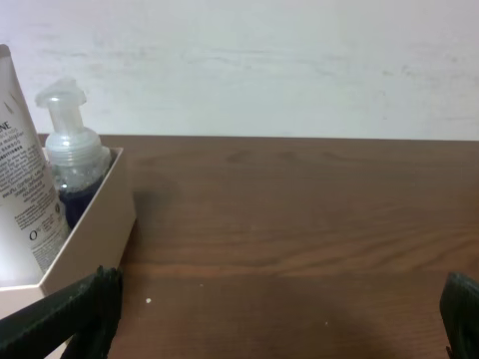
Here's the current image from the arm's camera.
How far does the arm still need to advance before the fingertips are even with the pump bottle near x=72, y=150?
Approx. 18.0 cm.
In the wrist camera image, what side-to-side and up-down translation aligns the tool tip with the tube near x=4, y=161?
15.7 cm to the left, then 0.4 cm up.
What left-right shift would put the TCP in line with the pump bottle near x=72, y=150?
17.4 cm to the left.
